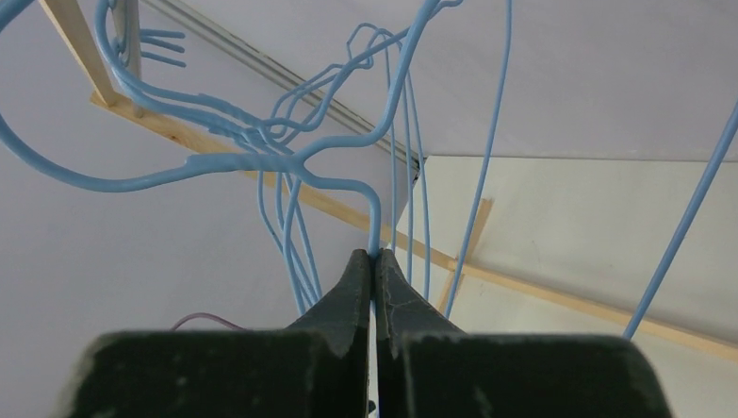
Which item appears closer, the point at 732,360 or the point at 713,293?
the point at 732,360

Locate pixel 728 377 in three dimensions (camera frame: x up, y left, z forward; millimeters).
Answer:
(-165, -352, 388)

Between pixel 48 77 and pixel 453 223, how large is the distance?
77.8cm

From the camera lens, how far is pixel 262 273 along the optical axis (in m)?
0.93

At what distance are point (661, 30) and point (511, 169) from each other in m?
0.41

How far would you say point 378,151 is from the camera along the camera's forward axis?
1.02 meters

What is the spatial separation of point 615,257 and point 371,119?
592mm

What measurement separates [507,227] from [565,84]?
0.28m

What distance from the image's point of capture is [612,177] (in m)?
0.58

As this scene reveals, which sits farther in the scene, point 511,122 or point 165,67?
point 165,67

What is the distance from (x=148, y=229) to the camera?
817mm

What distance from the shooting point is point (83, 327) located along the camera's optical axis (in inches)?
31.10

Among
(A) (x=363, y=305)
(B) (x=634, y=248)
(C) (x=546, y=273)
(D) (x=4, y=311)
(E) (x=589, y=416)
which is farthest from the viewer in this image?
(D) (x=4, y=311)

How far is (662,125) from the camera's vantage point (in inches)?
18.12

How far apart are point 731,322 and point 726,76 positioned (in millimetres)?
244

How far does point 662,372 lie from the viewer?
1.420 ft

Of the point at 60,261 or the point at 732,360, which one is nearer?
the point at 732,360

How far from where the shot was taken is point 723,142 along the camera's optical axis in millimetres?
408

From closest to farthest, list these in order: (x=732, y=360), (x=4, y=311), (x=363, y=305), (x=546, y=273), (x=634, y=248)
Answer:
(x=363, y=305) → (x=732, y=360) → (x=634, y=248) → (x=546, y=273) → (x=4, y=311)

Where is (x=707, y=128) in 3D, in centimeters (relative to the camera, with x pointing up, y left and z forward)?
(8.7, -36.8, 43.0)

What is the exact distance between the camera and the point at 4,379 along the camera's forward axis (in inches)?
29.39

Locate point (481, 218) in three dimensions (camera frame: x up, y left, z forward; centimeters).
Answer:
(-1.8, -20.8, 75.1)

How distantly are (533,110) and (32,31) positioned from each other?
32.59 inches
